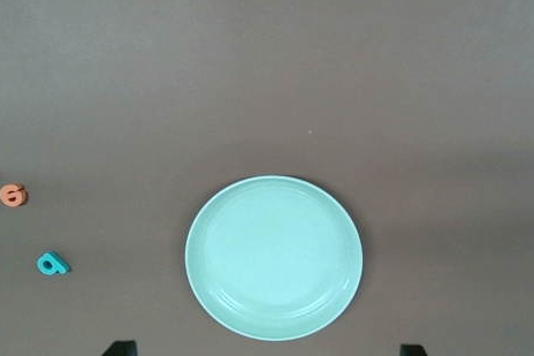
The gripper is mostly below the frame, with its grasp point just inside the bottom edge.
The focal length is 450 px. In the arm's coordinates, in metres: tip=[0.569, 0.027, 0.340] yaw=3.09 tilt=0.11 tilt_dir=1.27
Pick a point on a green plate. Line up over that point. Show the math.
Green plate: at (274, 257)
Where the gripper would land: (297, 179)
Error right in the picture ≈ -0.028 m
Error up in the picture ≈ -0.096 m
Picture right, in the arm's axes = (cos(yaw), sin(yaw)) = (cos(3.09), sin(3.09)) = (-0.999, 0.052)
Picture up, in the arm's axes = (-sin(yaw), cos(yaw)) = (-0.052, -0.999)
Move = error right * picture right + error up * picture up = -0.028 * (-0.999, 0.052) + (-0.096) * (-0.052, -0.999) = (0.033, 0.094) m
Target = tip + move = (0.569, 0.027) + (0.033, 0.094) = (0.602, 0.121) m
Length of the move = sqrt(0.033^2 + 0.094^2) = 0.100 m
Lined up before moving (within 0.02 m)? 0.100 >= 0.02, so no
